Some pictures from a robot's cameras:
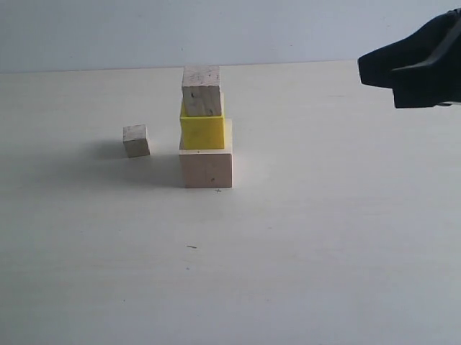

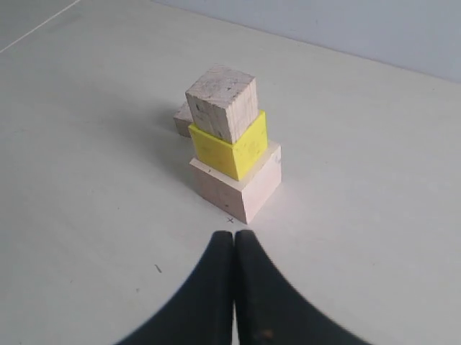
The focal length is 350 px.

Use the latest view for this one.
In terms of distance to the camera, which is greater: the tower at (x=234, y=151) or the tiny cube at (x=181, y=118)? tiny cube
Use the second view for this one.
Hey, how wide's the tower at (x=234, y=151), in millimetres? 96
